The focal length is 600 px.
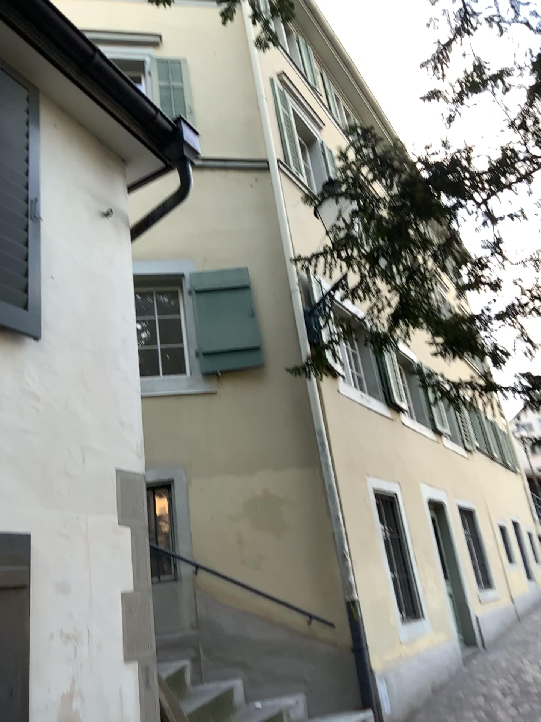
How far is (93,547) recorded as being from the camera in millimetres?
2916

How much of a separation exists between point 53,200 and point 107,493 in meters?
1.69

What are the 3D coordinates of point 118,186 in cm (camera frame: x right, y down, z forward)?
(-106, -119, 416)

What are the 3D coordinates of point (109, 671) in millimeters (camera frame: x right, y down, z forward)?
(-745, 1437, 2779)

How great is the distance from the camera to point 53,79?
3.59m

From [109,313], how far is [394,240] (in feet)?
5.63

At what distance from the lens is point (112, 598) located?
2.94 metres

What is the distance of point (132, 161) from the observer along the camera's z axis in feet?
14.0

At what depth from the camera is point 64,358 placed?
10.3 feet

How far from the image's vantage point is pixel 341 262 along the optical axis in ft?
9.92

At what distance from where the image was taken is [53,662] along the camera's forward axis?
2520 millimetres

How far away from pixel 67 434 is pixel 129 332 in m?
0.89

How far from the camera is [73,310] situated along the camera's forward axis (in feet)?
10.9

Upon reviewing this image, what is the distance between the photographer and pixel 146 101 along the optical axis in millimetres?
4035

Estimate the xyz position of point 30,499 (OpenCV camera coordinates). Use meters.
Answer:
(-1.07, 0.62, 2.68)

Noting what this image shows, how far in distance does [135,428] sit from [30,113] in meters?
1.89

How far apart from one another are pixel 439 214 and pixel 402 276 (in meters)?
0.39
